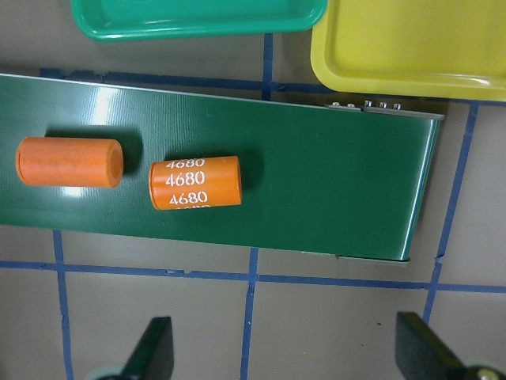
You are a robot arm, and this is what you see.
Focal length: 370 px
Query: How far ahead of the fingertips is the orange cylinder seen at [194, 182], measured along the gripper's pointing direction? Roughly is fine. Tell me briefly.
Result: Roughly 181 millimeters.
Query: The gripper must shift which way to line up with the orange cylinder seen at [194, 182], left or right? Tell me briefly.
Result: Confirmed: left.
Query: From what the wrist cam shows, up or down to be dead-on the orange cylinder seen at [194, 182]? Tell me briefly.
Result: Up, in its own frame.
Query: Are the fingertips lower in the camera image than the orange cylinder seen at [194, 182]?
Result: Yes.
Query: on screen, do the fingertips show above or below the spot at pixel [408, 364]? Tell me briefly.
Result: The fingertips appear above the spot at pixel [408, 364] in the camera image.
